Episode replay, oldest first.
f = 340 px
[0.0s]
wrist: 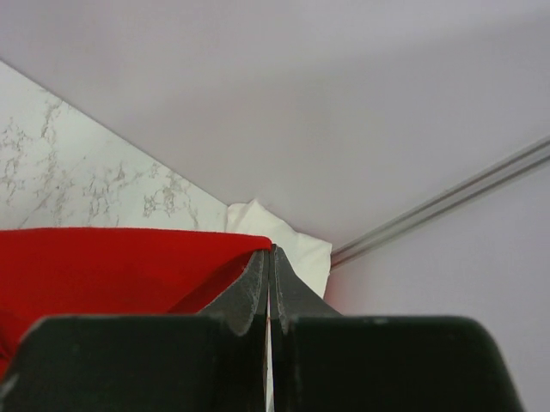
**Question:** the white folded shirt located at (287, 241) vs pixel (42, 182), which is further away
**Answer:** My answer is the white folded shirt located at (287, 241).

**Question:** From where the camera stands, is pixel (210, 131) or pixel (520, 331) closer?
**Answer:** The closer one is pixel (520, 331).

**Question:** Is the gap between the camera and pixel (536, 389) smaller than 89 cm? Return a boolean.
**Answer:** true

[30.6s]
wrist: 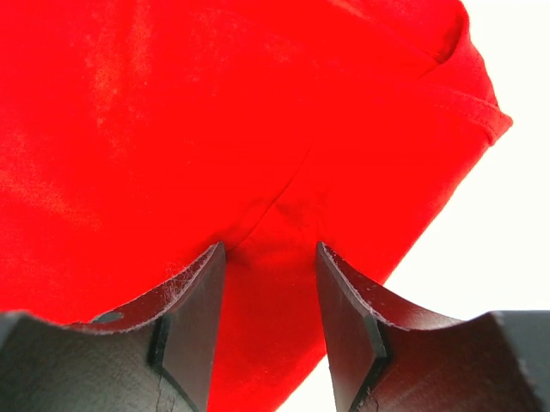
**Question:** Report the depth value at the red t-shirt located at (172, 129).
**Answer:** About 15.5 cm.

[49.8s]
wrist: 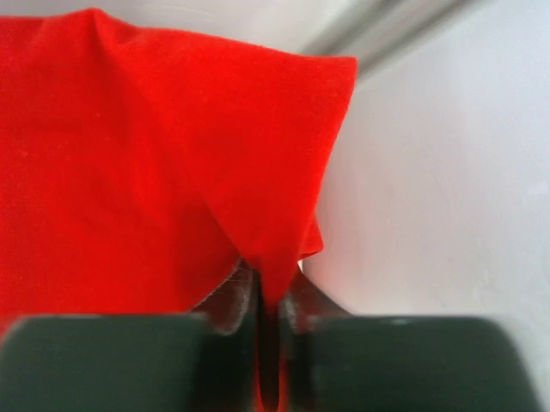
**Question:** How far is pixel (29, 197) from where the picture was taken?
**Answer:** Close to 15.6 cm.

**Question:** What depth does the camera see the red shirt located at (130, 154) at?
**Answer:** The red shirt located at (130, 154) sits about 16.1 cm away.

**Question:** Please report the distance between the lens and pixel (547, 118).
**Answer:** Around 13.5 cm.

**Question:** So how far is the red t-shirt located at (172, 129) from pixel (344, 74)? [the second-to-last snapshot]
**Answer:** Close to 8.3 cm.

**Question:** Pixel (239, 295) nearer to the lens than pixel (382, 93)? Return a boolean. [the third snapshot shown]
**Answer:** true

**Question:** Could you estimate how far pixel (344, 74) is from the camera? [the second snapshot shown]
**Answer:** Estimated at 15.3 cm.

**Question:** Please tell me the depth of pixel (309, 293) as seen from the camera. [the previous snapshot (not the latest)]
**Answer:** 16.2 cm or so.

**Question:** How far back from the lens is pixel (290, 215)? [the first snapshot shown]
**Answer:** Its depth is about 76.8 cm.

